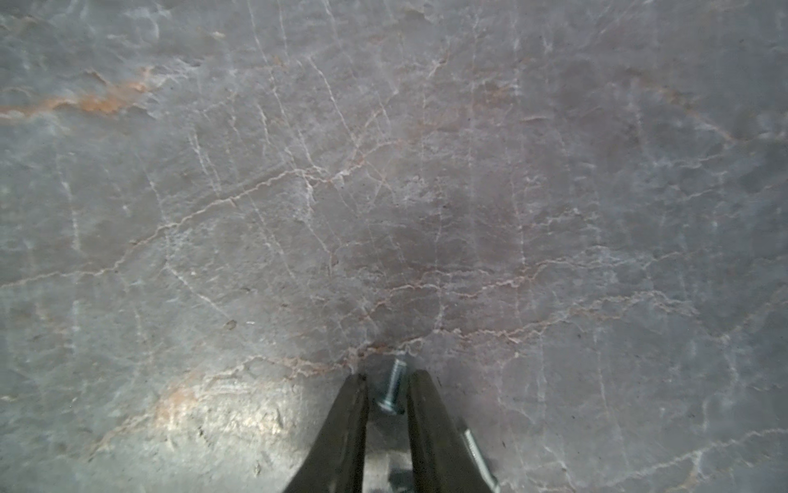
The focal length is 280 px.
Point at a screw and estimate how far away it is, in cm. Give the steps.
Pixel: (387, 404)
Edge pixels: (388, 413), (394, 362)
Size in pixels = √((394 − 388)² + (413 − 362)²) = 51 px
True size ≈ 1.8 cm
Distance from the camera = focal length × true size ÷ size in pixels = 280 × 1.8 ÷ 51 = 9.9 cm
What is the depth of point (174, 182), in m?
0.10
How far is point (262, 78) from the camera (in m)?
0.10
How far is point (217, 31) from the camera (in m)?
0.10
